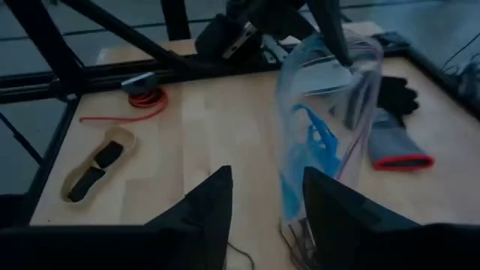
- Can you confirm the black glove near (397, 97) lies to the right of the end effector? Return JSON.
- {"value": true}
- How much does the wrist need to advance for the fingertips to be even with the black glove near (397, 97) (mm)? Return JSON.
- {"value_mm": 338}
